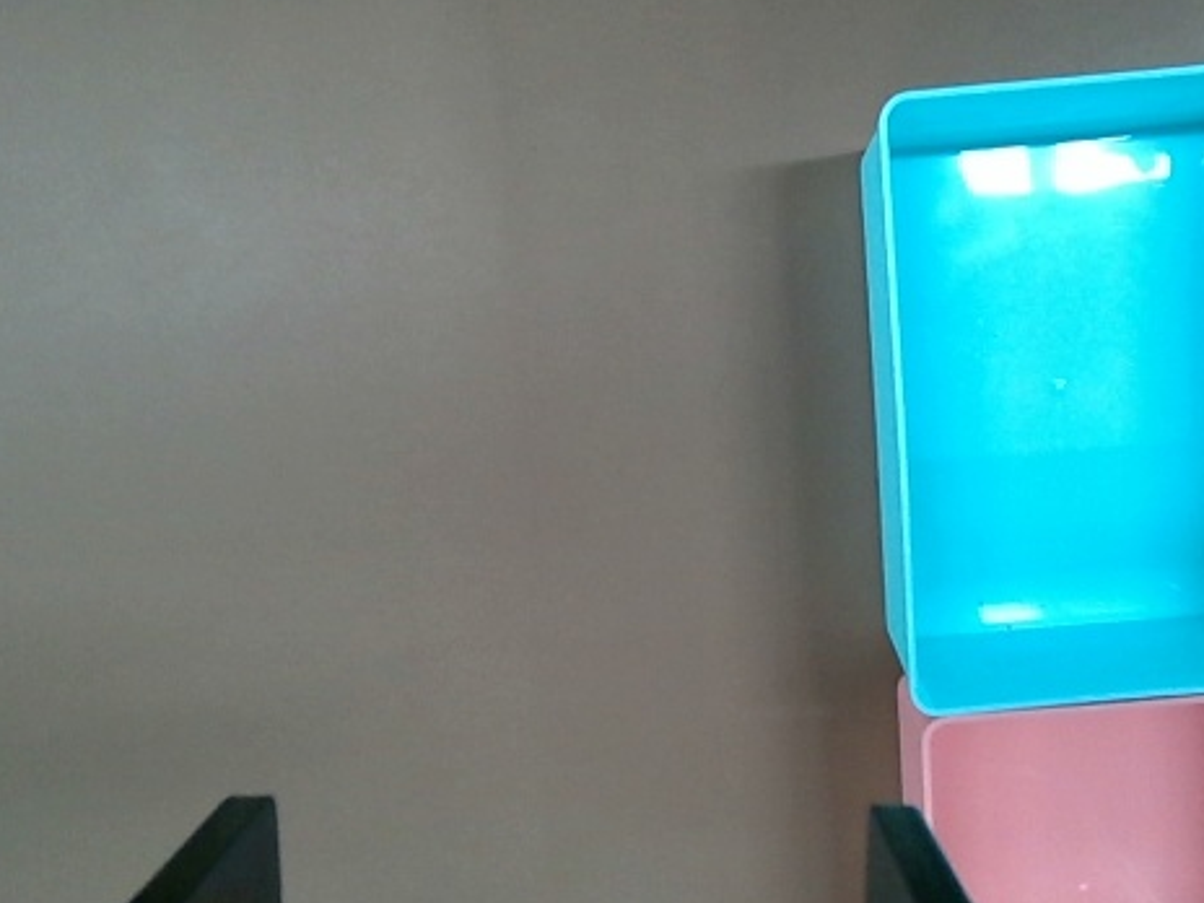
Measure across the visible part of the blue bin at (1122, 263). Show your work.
Physical size ≈ 32.4 cm
Edge pixels: (1113, 75), (1148, 697)
Size in the image = √((1148 − 1113)² + (697 − 75)²) = 623 px
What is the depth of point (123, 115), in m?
0.595
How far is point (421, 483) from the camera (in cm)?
61.7
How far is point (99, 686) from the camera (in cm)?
63.6
